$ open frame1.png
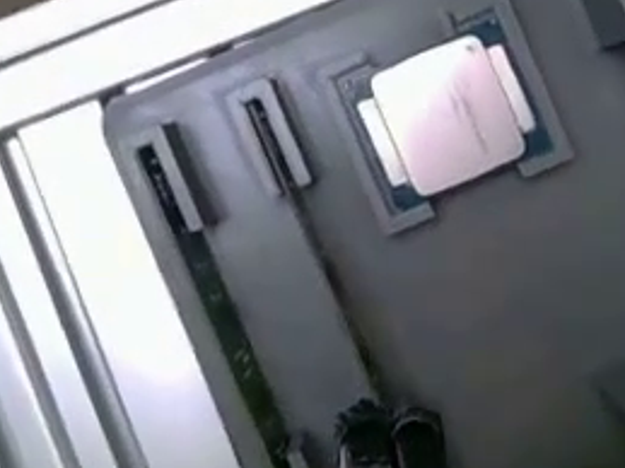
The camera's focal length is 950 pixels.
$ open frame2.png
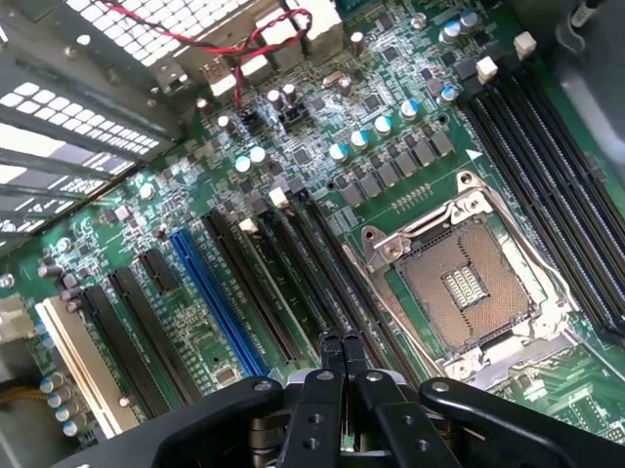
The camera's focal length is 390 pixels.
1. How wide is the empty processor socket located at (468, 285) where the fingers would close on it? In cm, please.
4.8 cm.
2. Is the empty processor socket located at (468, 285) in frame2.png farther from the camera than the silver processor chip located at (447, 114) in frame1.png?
No.
